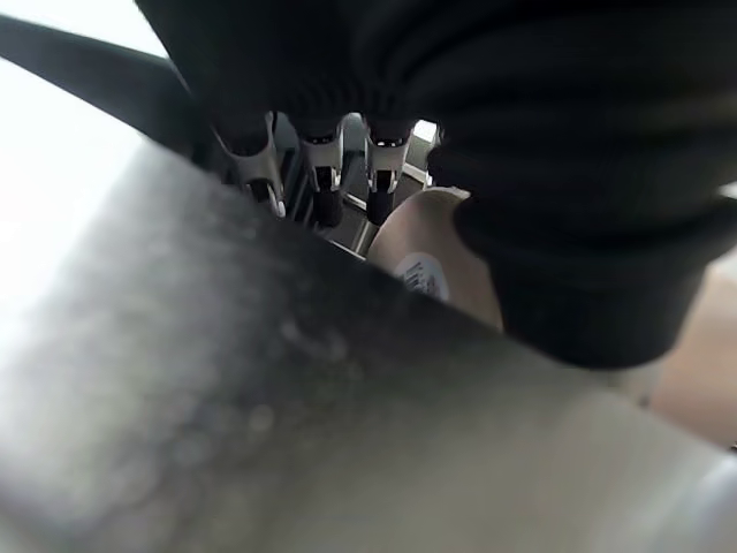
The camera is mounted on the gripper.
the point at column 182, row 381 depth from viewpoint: 44 mm.
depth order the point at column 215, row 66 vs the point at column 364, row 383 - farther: The point at column 215, row 66.
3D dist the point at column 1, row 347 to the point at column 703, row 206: 92 mm.
